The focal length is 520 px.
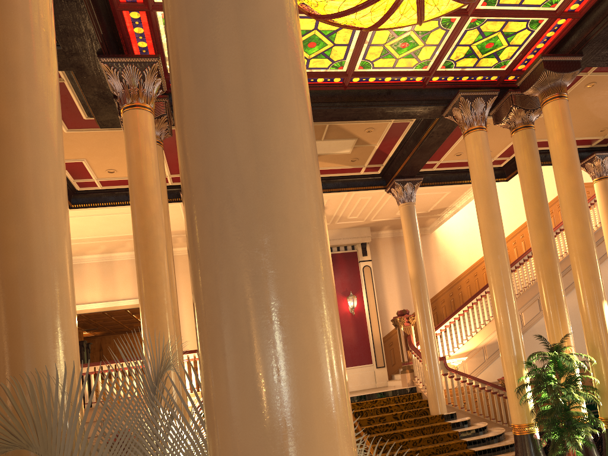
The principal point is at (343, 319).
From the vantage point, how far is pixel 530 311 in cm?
1269

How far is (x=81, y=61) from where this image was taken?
583 centimetres

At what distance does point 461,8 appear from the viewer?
6323mm

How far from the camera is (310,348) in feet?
3.74

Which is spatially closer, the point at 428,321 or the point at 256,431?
the point at 256,431

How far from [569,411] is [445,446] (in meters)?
3.05

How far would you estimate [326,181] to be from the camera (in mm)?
10997

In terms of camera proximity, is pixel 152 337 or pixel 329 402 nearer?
pixel 329 402

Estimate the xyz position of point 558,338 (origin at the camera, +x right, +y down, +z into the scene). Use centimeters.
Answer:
(317, 28, 765)

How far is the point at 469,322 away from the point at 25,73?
13.7 metres

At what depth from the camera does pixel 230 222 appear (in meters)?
1.14

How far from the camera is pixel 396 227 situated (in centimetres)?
1598

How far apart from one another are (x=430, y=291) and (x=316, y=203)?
15.3 meters

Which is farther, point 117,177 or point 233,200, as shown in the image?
point 117,177

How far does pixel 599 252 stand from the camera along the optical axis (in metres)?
13.3

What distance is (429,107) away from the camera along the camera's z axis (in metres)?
8.05

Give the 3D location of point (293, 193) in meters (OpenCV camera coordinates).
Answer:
(-0.12, -0.29, 1.18)

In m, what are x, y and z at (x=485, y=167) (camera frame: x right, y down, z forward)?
(2.09, -2.29, 7.75)

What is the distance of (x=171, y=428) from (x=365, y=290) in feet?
45.8

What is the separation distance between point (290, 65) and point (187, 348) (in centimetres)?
1401

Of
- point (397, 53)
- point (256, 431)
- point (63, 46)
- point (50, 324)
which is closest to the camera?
point (256, 431)

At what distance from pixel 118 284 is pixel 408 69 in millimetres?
10317

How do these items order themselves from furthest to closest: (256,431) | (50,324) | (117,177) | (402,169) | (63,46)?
(402,169) → (117,177) → (63,46) → (50,324) → (256,431)
